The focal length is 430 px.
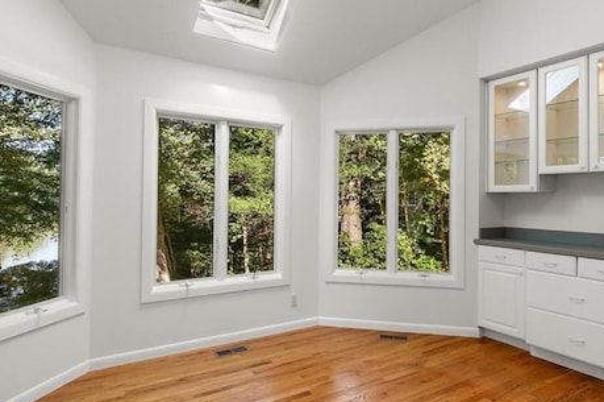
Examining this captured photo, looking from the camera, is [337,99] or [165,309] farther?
[337,99]

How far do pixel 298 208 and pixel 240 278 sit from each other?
85 cm

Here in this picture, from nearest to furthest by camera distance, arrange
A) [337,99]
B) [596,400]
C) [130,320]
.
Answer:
[596,400] < [130,320] < [337,99]

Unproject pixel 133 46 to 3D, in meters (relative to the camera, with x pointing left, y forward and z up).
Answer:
(1.30, 3.36, 1.20)

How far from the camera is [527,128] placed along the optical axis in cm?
365

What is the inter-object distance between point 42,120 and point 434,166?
3275mm

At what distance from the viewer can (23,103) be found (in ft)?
9.16

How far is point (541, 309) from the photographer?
10.9 feet

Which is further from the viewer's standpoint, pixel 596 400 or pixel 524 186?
pixel 524 186

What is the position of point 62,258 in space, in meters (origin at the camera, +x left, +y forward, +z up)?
(1.71, 3.13, -0.41)

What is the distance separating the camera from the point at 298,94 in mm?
4200

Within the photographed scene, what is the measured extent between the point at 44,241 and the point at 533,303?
3.66 m

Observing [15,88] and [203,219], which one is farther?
[203,219]

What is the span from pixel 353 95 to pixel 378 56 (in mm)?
442

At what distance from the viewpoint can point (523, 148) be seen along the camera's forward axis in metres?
3.71

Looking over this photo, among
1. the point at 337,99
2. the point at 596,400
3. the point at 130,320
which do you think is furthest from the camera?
the point at 337,99

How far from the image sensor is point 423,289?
4060 millimetres

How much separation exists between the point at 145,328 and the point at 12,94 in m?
1.92

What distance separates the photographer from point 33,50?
8.90 ft

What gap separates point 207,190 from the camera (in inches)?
151

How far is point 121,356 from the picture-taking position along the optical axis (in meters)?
3.36

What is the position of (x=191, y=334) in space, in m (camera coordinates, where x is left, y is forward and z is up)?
(0.92, 3.66, -1.11)

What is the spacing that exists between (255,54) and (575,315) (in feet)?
10.6
